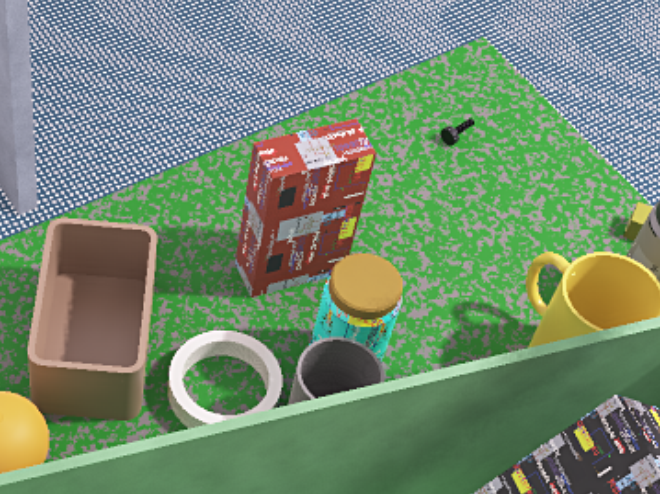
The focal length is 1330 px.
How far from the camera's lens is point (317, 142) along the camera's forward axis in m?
1.126

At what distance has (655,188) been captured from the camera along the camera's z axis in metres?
2.237

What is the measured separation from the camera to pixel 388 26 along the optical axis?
93.87 inches

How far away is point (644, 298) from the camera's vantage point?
1182mm

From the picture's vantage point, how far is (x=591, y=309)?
4.049 feet

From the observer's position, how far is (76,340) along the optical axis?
1167mm

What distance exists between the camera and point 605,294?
3.983ft

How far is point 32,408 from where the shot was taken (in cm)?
105.1
